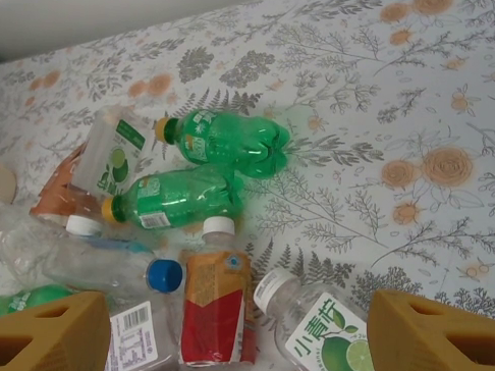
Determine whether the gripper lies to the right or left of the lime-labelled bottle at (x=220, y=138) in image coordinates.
right

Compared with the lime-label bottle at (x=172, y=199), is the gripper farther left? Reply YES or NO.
NO.

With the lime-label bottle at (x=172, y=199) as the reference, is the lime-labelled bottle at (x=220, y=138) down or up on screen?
up

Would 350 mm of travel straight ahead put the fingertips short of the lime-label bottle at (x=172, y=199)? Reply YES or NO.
NO.

